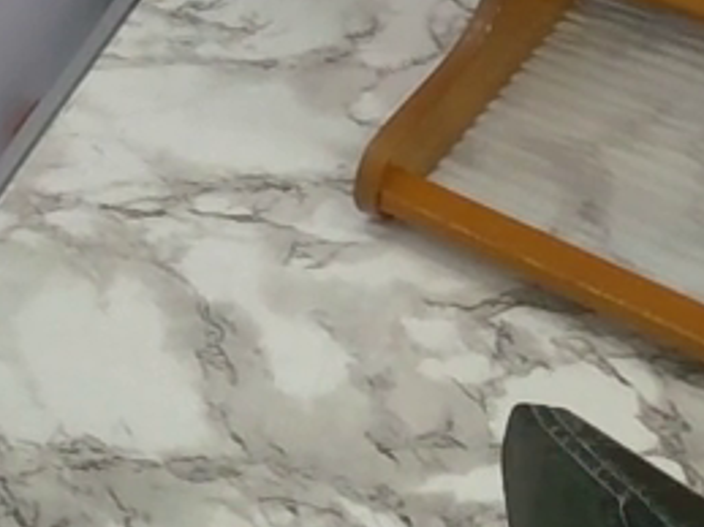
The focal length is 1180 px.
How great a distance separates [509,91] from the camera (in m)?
0.54

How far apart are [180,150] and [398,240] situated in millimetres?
113

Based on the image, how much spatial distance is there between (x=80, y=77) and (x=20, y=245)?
122 mm

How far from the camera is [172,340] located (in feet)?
1.53

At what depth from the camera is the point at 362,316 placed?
18.41 inches

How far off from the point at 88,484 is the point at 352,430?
3.91 inches

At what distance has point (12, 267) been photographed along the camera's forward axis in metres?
0.49

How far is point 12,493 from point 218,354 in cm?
9.4

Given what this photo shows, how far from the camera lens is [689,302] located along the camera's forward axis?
43.8 cm

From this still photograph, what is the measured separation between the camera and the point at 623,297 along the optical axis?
438mm

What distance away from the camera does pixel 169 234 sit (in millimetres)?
502

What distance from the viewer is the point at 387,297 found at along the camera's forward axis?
47.3 centimetres

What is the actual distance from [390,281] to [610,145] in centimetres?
11.7

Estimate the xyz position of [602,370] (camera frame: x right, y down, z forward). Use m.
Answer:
(0.092, 0.040, 0.447)

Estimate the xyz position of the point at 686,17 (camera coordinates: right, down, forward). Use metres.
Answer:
(0.153, -0.113, 0.558)

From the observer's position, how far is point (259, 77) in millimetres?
559

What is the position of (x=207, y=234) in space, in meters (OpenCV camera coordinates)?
(-0.062, -0.012, 0.500)
